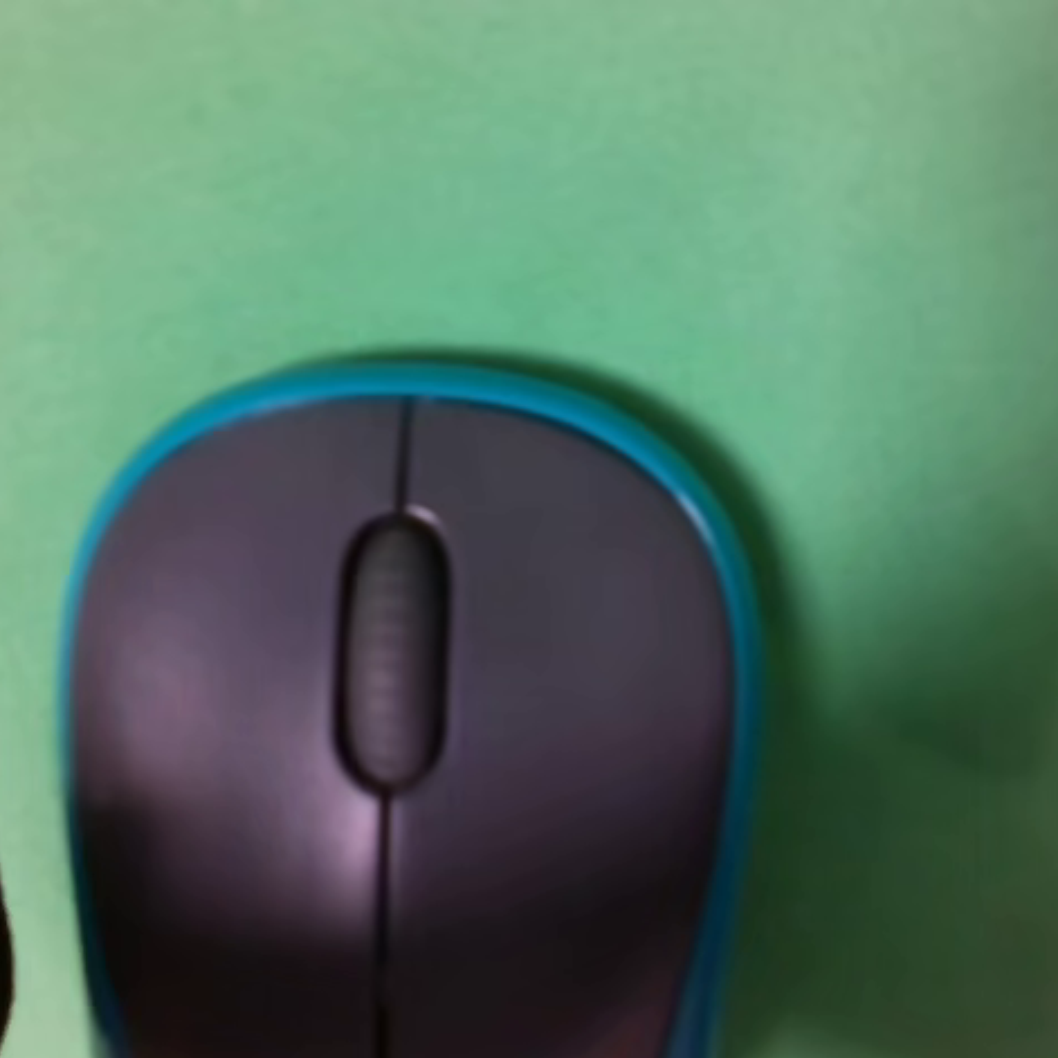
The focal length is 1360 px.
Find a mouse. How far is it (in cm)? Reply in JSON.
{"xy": [414, 639], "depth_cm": 10.9}
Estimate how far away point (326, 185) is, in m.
0.123
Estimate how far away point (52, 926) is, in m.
0.149
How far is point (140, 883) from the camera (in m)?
0.113
